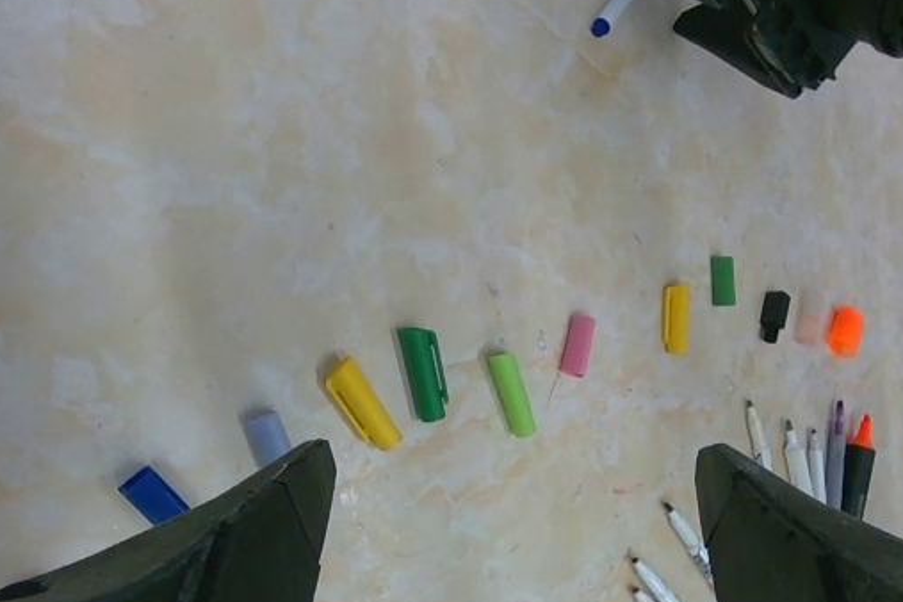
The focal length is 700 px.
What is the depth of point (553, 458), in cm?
35.4
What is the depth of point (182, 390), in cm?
25.0
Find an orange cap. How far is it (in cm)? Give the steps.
Location: (846, 332)
Edges: (840, 355), (852, 306)
Span in pixels = sqrt((852 - 840)^2 + (355 - 306)^2) = 50 px
Real span ≈ 3.7 cm
Depth = focal length * real span / span in pixels = 700 * 3.7 / 50 = 51.8 cm
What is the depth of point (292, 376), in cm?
27.4
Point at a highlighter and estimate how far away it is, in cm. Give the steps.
Location: (348, 385)
Edges: (336, 367), (388, 450)
Span in pixels = sqrt((388 - 336)^2 + (450 - 367)^2) = 98 px
Real span ≈ 4.1 cm
Depth = focal length * real span / span in pixels = 700 * 4.1 / 98 = 29.3 cm
